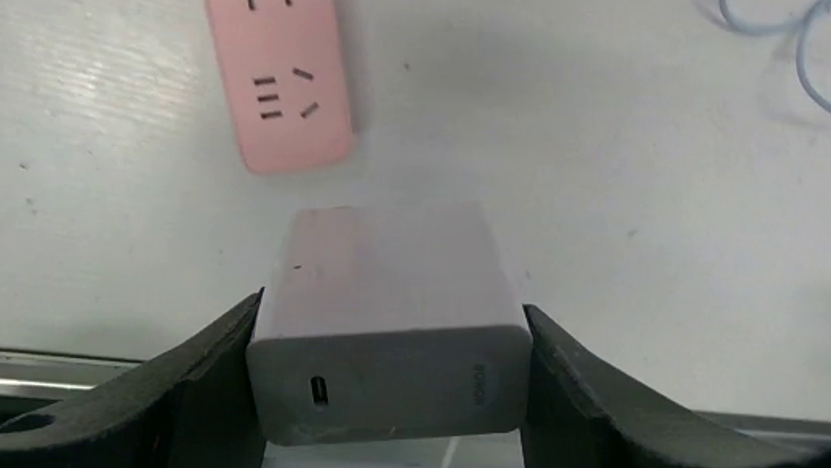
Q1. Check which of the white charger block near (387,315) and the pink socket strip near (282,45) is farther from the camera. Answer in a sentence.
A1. Between the white charger block near (387,315) and the pink socket strip near (282,45), the one lying at greater depth is the pink socket strip.

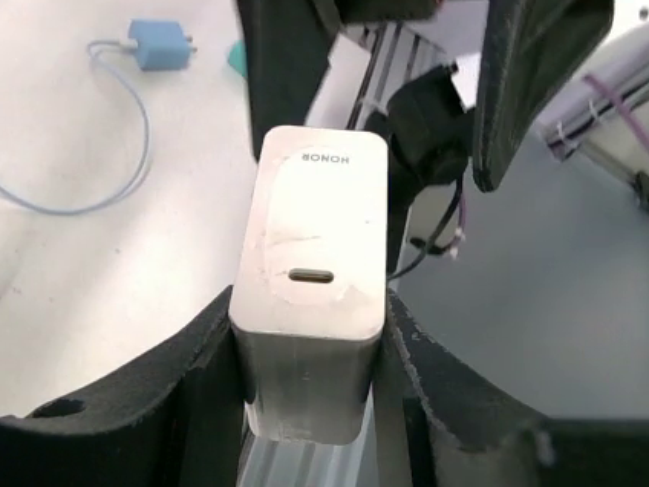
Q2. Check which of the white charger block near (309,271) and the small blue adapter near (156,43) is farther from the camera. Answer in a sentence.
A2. Between the white charger block near (309,271) and the small blue adapter near (156,43), the one lying at greater depth is the small blue adapter.

